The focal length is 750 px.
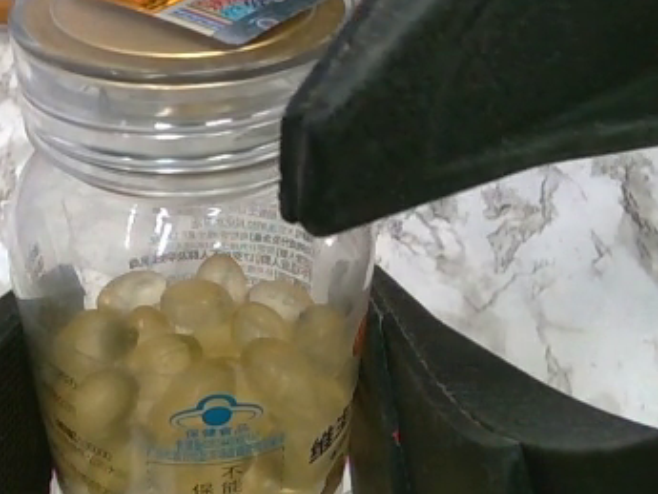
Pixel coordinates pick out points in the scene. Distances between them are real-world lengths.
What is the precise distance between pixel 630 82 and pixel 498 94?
0.071ft

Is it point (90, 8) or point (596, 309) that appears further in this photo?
point (596, 309)

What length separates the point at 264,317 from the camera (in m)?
0.089

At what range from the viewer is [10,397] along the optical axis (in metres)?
0.098

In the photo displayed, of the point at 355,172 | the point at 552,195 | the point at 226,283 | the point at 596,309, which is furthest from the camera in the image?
the point at 552,195

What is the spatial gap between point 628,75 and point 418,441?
4.5 centimetres

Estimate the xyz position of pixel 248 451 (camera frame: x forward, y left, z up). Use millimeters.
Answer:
(95, 10, -25)

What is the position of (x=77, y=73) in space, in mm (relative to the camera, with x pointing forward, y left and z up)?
(69, 24, 17)

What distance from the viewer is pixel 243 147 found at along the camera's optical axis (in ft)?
0.248

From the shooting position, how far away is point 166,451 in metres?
0.093

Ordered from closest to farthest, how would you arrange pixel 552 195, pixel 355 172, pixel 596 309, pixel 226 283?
1. pixel 355 172
2. pixel 226 283
3. pixel 596 309
4. pixel 552 195

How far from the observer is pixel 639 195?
49.7 centimetres

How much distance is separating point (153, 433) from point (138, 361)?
10mm

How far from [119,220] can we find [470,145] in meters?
0.039

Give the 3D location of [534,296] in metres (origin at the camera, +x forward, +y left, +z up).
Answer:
(0.433, -0.113, -0.027)

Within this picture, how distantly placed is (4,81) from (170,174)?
481 mm

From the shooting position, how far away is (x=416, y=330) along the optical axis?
10.6 cm

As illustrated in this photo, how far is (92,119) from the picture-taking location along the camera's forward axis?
7.2cm

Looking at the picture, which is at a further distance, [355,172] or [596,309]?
[596,309]

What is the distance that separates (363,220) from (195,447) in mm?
43

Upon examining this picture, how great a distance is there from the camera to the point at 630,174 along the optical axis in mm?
509

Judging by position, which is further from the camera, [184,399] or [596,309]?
[596,309]

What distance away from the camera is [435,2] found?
5.7 centimetres
